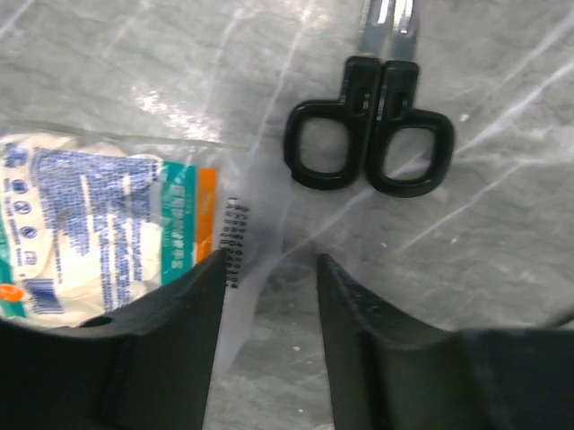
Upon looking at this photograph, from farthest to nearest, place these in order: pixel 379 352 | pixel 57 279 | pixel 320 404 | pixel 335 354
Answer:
pixel 320 404
pixel 57 279
pixel 335 354
pixel 379 352

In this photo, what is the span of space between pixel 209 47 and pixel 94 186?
6.9 cm

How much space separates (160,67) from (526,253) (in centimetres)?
16.4

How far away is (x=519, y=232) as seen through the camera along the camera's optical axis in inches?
5.69

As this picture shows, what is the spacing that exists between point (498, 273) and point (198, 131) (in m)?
0.140

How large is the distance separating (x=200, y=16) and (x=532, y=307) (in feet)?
0.603

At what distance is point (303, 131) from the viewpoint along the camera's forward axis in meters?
0.131

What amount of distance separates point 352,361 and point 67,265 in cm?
12.9

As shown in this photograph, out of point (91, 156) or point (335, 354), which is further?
point (91, 156)

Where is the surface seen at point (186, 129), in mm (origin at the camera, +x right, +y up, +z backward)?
(-37, 33, -131)

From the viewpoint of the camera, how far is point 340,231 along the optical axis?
0.147m

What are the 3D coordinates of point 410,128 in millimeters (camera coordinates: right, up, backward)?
(46, 33, -129)

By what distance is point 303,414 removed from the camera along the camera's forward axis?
0.190 m

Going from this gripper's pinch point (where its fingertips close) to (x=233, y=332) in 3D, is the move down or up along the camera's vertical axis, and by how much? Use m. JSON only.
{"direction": "down", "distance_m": 0.038}

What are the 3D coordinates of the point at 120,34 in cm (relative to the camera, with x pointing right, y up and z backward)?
(-5.7, 6.3, -12.0)

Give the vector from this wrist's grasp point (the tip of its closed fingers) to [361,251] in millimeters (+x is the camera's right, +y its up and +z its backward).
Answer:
(38, 3, -1)

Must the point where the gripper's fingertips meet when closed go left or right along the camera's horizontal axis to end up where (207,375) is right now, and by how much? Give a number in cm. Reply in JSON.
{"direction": "left", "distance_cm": 2.0}

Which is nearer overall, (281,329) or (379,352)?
(379,352)

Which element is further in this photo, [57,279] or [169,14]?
[57,279]

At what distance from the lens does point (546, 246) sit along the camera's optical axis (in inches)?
5.78

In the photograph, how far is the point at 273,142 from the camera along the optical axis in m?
0.133

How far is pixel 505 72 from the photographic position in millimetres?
121

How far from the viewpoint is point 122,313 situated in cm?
8.2

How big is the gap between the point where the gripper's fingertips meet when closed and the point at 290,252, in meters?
0.008

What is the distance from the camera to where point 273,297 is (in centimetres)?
16.1

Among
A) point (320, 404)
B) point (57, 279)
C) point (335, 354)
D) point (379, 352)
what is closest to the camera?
point (379, 352)

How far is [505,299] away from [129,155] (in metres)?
0.172
